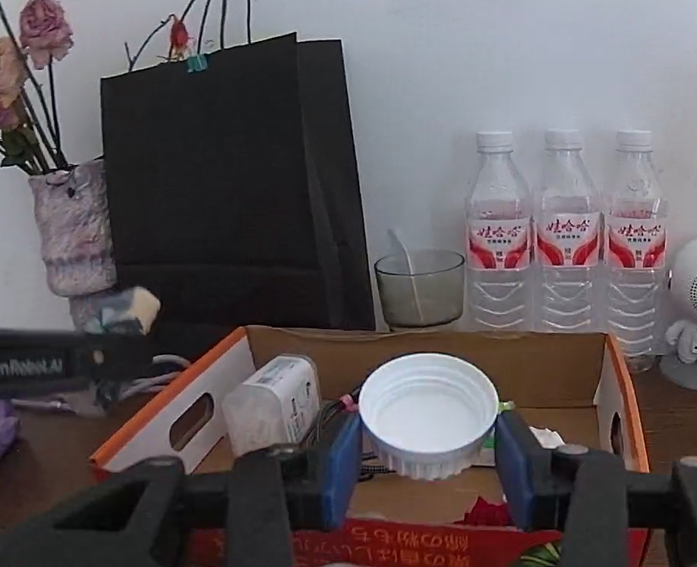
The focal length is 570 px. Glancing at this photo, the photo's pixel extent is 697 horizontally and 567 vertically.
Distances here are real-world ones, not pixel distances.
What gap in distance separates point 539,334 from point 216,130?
0.34 metres

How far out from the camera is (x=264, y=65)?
0.46 m

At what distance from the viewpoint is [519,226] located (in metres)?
0.48

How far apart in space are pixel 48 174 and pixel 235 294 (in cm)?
27.6

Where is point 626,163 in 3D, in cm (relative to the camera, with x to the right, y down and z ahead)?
(24.0, -10.7, 44.3)

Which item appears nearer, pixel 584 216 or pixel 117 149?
pixel 584 216

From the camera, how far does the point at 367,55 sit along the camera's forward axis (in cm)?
53.4

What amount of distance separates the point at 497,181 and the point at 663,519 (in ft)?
1.43

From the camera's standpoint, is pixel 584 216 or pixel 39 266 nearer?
pixel 584 216

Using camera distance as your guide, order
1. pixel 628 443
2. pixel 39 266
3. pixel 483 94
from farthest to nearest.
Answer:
1. pixel 39 266
2. pixel 483 94
3. pixel 628 443

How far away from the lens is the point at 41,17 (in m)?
0.46

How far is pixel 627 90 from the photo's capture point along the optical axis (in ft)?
1.49

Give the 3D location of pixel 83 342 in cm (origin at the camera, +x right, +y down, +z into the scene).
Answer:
(-9.3, 2.0, 18.2)

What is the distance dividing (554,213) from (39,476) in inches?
20.41

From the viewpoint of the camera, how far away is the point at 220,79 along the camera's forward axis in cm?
48.5

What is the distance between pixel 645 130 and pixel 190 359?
1.670ft

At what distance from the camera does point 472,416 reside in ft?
0.47

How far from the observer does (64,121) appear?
0.70 m

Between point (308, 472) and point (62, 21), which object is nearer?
point (308, 472)

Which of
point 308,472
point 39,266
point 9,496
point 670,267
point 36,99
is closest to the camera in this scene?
point 308,472

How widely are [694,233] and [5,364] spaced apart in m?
0.55

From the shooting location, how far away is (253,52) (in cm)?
46.0

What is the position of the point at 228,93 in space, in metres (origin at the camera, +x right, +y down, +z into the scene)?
(-0.112, -0.169, 0.484)
